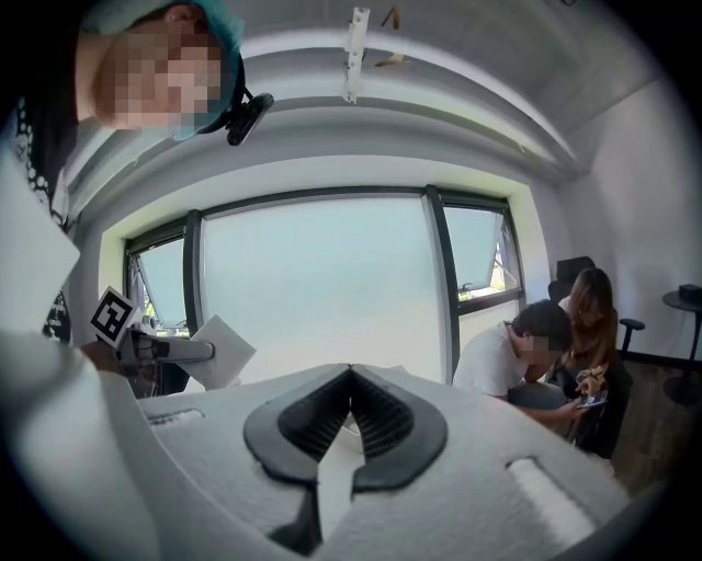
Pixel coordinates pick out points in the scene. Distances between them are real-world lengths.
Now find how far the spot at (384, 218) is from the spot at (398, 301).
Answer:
56.2 centimetres
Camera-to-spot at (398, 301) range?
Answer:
104.3 centimetres
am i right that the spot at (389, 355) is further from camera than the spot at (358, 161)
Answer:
Yes
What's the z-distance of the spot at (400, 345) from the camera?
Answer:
103.1 centimetres
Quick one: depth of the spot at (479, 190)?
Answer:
102.9 centimetres
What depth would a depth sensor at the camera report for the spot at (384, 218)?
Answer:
106.3 centimetres
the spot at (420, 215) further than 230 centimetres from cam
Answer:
No
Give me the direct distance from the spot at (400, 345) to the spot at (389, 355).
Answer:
9.7 centimetres
